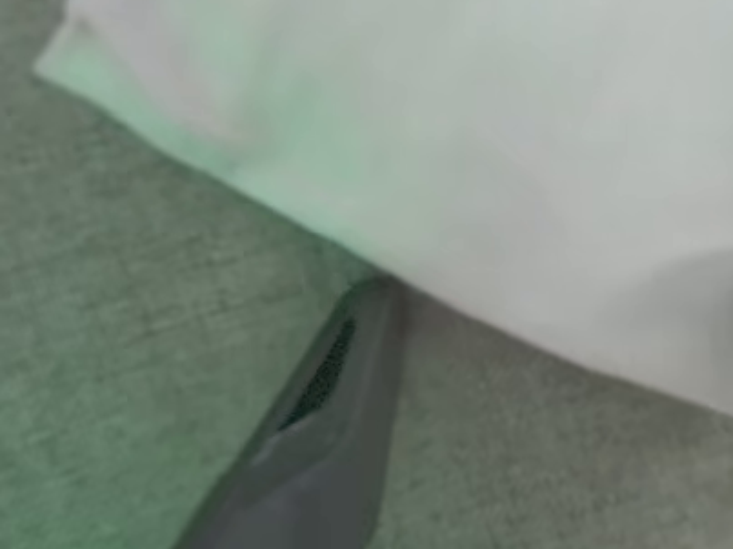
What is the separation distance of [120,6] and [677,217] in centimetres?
6.4

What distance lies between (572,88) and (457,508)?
0.161ft

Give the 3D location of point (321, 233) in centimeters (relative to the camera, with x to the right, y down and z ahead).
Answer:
(-0.5, -0.5, 10.0)

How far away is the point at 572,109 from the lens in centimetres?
9.7

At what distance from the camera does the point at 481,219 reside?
0.100 m

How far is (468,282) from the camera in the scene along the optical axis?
0.101 metres

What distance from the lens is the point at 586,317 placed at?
0.101m

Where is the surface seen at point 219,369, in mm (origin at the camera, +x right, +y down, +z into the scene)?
(-15, 10, 103)

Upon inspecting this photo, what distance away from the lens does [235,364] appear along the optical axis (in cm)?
10.3

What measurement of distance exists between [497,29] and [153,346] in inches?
1.93

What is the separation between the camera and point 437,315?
101mm

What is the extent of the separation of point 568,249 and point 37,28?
6.0 centimetres

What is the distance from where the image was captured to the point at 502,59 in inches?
3.80

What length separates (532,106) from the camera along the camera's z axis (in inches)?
3.83

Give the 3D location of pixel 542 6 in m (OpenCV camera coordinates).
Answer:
(0.019, -0.030, 0.095)

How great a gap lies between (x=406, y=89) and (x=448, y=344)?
1.12 inches

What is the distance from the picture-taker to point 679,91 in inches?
3.79
